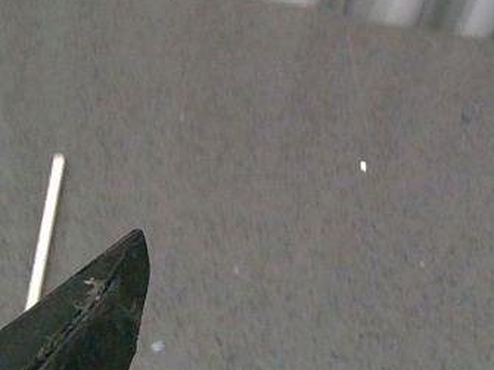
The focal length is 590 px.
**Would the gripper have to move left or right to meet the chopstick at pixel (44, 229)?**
left

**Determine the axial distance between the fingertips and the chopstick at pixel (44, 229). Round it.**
21 cm

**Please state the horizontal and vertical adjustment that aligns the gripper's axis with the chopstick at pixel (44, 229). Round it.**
left: 19 cm and down: 18 cm

